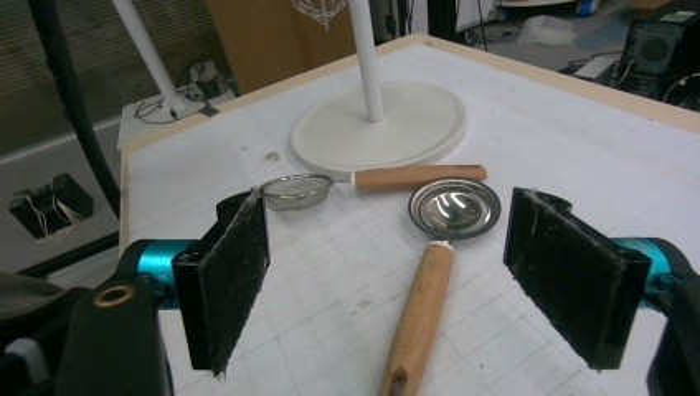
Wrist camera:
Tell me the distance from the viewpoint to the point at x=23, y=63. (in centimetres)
217.2 centimetres.
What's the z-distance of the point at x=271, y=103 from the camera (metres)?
0.551 metres.
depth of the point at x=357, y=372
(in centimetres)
21.5 centimetres.
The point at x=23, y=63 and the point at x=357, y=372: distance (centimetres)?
294.1 centimetres.
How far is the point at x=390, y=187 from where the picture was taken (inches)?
12.7 inches.
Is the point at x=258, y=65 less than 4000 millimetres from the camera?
Yes.
